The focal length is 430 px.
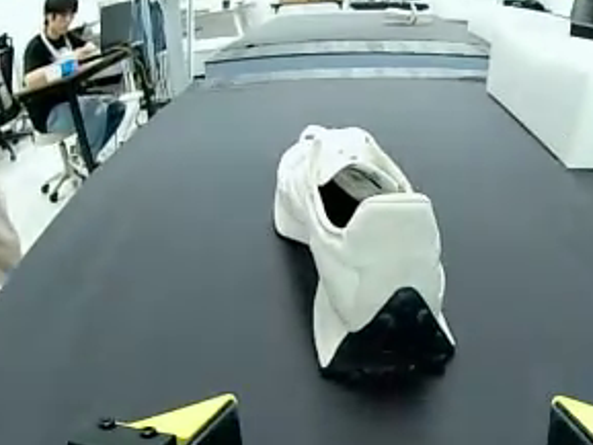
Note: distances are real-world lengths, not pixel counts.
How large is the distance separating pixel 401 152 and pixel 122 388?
43.9 centimetres

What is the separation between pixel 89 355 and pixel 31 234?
233.5 cm

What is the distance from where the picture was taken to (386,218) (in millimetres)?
213

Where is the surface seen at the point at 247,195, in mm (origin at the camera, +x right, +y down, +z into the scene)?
(-57, -30, 490)

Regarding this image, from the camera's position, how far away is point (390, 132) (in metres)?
0.617

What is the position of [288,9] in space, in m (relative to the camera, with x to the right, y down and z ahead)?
(-0.184, -2.241, 4.179)

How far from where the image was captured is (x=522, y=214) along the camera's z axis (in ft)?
1.327

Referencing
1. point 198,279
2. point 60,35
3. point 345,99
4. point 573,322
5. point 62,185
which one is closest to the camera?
point 573,322

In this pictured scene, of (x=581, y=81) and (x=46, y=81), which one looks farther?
(x=46, y=81)

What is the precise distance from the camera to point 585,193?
43.0cm

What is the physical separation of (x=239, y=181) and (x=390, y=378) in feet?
1.081

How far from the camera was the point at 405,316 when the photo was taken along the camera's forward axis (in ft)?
0.736

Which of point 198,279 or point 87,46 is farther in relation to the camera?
point 87,46

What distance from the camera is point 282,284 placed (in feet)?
1.159

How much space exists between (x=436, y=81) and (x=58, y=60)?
211.0 cm

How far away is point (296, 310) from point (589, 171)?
1.437 feet

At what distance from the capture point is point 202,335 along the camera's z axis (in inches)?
12.31

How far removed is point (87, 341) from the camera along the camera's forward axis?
317 millimetres

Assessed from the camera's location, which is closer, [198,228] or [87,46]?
[198,228]

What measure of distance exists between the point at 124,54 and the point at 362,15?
52.44 inches

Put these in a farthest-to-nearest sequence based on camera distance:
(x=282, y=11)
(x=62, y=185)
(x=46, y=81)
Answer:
1. (x=282, y=11)
2. (x=62, y=185)
3. (x=46, y=81)

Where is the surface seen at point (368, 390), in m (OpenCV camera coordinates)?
(0.042, 0.106, 0.254)

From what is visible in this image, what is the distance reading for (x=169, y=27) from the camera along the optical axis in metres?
2.041
